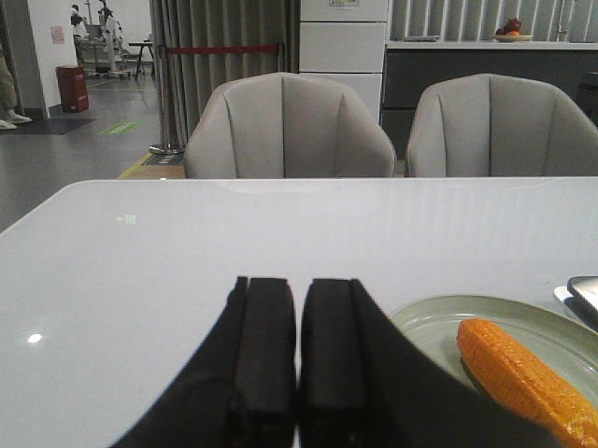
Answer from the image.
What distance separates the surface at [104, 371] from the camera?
about 379 mm

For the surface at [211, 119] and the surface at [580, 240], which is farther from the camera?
the surface at [211, 119]

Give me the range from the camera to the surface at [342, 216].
about 696 mm

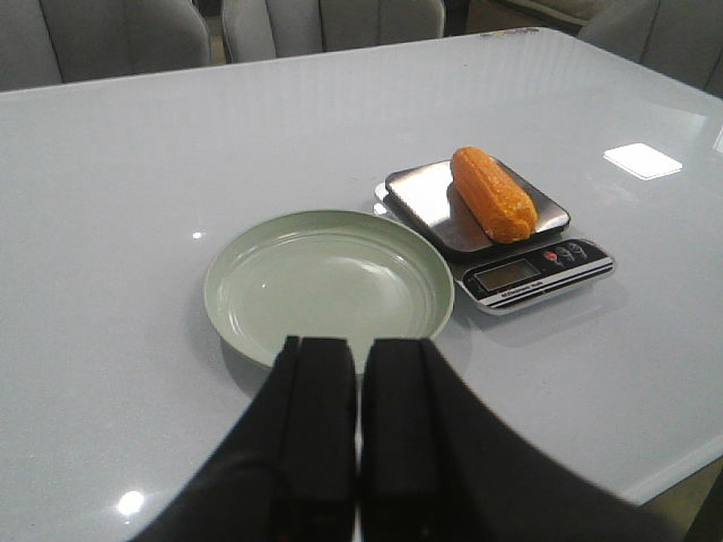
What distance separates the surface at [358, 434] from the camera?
about 299 mm

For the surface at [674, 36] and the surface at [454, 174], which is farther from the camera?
the surface at [674, 36]

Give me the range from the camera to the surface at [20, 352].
about 407 mm

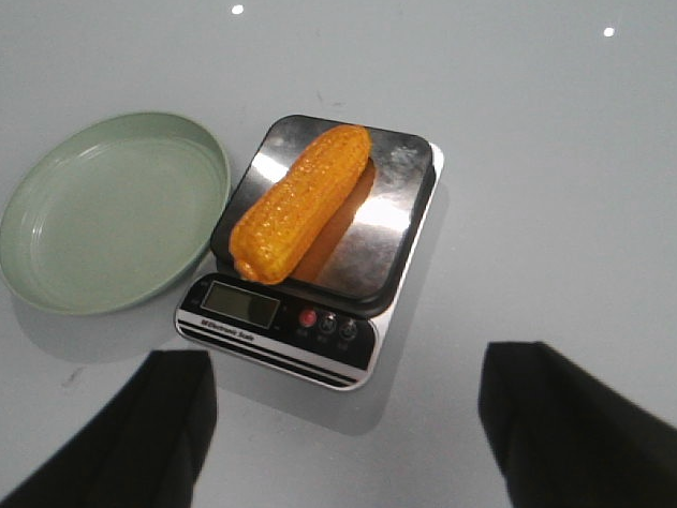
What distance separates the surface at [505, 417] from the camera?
about 103 mm

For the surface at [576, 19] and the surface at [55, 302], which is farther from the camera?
the surface at [576, 19]

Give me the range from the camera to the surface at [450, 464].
about 316 mm

